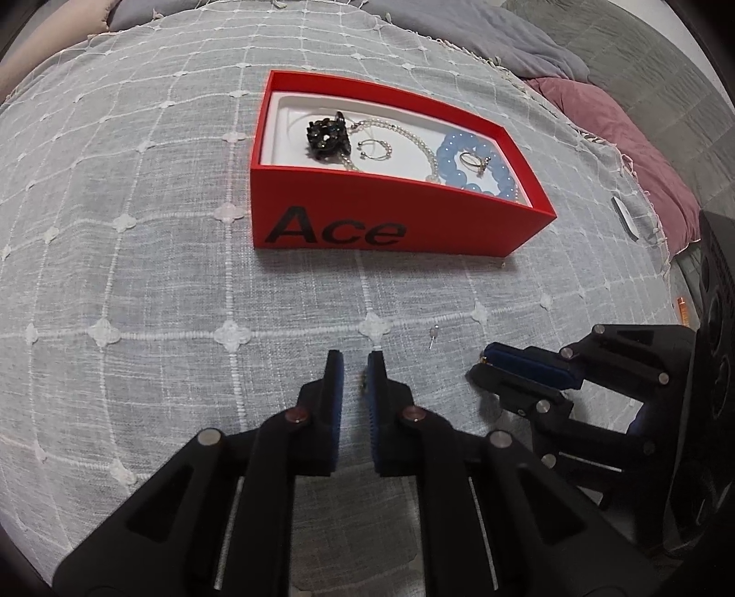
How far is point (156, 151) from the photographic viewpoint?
0.148m

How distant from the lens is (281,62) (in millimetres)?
230

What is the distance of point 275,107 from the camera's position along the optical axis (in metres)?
0.130

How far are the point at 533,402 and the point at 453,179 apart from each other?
127mm

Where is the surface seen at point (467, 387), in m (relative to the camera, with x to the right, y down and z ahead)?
(0.063, 0.055, 0.144)

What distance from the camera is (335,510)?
101mm

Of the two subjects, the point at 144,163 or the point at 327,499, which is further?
the point at 144,163

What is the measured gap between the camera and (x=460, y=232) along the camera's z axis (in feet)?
0.500

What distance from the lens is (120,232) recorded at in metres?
0.122

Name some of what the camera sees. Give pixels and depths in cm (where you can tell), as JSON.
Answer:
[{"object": "blue bead bracelet", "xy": [477, 183]}, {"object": "hoop earring", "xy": [375, 149]}, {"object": "pink cushion", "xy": [621, 133]}, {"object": "small stud pin", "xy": [433, 336], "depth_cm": 15.1}, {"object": "pearl necklace", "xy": [415, 135]}]

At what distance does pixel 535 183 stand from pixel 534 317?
0.316ft

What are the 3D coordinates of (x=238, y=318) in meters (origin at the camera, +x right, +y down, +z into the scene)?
(-0.056, 0.014, 0.126)

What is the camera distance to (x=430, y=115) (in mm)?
168

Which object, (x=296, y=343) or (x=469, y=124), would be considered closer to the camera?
(x=296, y=343)

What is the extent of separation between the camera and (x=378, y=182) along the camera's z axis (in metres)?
0.108

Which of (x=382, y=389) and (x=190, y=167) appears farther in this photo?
(x=190, y=167)

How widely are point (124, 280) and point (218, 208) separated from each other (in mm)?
69

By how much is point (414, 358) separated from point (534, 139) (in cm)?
40.2
